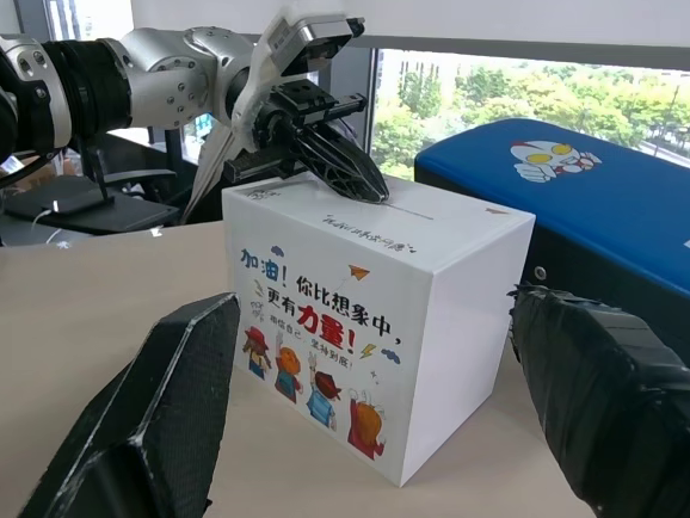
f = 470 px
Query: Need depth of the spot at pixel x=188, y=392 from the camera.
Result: 7.1 centimeters
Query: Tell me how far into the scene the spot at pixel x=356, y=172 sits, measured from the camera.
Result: 29.1 centimeters
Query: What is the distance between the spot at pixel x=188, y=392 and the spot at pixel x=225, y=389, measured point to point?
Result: 1.8 centimeters
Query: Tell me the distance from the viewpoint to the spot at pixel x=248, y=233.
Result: 29.9 centimeters
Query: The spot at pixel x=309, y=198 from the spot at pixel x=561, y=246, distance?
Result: 22.4 centimeters
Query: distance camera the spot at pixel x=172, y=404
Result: 6.6 centimeters
